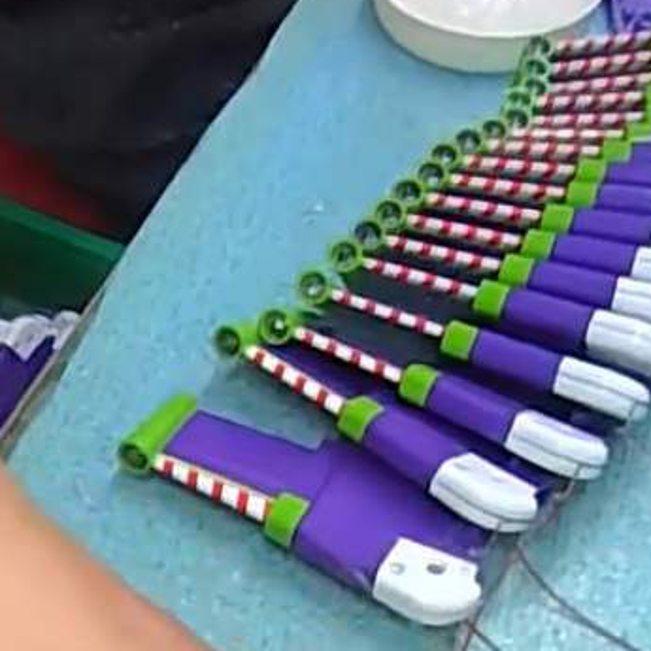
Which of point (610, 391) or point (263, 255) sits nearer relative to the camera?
point (610, 391)

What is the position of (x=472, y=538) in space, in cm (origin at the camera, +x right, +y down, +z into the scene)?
(4.4, 6.3, 33.4)

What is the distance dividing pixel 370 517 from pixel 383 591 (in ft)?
0.080

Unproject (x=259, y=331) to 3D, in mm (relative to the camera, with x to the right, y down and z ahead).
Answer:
(-22, 2, 387)

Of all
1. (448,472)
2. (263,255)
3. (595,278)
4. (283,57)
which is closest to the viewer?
(448,472)

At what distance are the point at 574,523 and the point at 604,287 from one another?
0.257 ft

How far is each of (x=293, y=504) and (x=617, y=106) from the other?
224 mm

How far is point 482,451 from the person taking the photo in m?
0.348

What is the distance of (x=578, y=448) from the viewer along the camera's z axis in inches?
13.47

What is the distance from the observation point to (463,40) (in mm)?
532

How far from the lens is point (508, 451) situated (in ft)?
1.134

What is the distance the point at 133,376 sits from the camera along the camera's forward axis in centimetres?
40.2

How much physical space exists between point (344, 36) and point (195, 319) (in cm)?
20.7

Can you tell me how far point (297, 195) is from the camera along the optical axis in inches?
18.66

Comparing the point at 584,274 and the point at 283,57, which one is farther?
the point at 283,57

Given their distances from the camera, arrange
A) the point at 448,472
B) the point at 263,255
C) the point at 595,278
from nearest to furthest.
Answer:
the point at 448,472, the point at 595,278, the point at 263,255

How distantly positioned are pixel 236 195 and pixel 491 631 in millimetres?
219

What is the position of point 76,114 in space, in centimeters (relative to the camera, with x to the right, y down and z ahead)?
(-17.1, -14.5, 79.1)

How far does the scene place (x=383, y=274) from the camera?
397mm

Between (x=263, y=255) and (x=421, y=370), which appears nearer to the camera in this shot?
(x=421, y=370)

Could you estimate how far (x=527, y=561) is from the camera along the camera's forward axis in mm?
347

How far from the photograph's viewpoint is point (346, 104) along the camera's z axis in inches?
20.57

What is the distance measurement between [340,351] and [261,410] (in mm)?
36
